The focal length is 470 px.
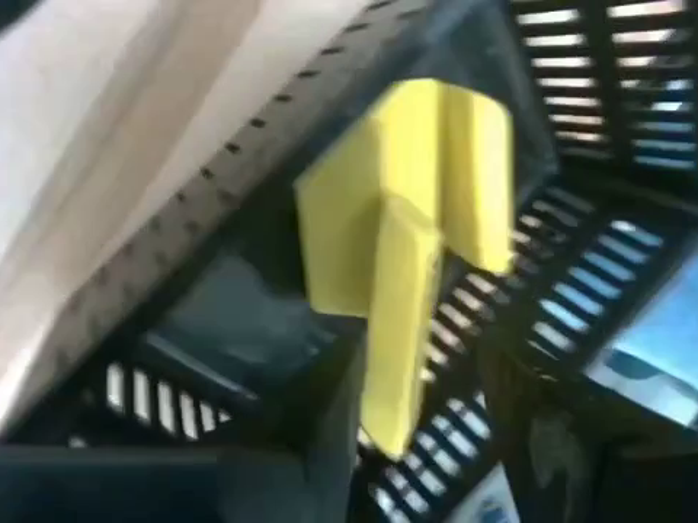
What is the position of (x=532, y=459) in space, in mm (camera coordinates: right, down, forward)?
(30, 33, 75)

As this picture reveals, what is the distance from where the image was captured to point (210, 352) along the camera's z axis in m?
0.13

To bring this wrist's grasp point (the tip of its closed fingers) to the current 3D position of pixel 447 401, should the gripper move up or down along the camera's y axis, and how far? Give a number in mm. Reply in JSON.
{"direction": "down", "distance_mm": 22}

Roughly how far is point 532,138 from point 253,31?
93 millimetres

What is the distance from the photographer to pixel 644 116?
4.94 inches

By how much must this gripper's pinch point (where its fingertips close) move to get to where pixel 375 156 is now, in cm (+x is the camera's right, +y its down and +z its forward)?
(-1.1, -4.6, 0.7)

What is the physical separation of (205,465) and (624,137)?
0.479 ft

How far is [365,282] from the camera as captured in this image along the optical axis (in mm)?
134

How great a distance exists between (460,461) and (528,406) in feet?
0.21

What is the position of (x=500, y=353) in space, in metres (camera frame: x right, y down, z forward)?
(0.030, 0.018, 0.089)

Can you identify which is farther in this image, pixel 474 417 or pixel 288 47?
pixel 474 417

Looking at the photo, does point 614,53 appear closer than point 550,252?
Yes

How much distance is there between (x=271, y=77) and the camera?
0.368 ft

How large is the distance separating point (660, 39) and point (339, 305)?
10.7cm

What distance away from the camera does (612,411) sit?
2.50 inches

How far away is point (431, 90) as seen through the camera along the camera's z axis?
12.0 cm

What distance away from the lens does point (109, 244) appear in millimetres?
112

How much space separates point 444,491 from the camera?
0.425 ft

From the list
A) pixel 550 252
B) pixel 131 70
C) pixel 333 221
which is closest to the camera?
pixel 131 70

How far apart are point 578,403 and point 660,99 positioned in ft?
0.32

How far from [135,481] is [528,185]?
0.15 m

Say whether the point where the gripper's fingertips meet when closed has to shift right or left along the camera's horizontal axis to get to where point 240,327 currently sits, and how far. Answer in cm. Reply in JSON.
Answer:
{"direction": "left", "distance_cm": 4.9}

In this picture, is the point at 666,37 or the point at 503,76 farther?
the point at 503,76

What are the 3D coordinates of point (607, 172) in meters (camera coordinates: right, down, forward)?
(0.083, -0.029, 0.146)

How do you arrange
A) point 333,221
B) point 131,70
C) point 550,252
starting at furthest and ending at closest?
point 550,252 > point 333,221 > point 131,70

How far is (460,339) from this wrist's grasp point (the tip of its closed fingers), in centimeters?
4.3

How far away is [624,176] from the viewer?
0.470 feet
